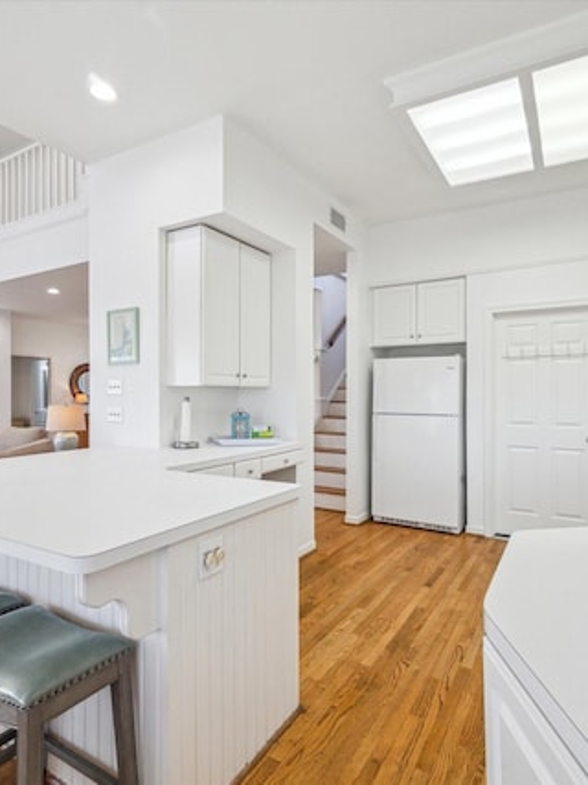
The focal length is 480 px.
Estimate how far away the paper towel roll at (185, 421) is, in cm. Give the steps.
Edge pixels: (184, 397), (184, 446)
Real size ≈ 32.5 cm
Size in pixels = 446 - 397 = 49 px
Distance from the camera = focal length × real size / size in pixels = 480 × 32.5 / 49 = 318.4 cm
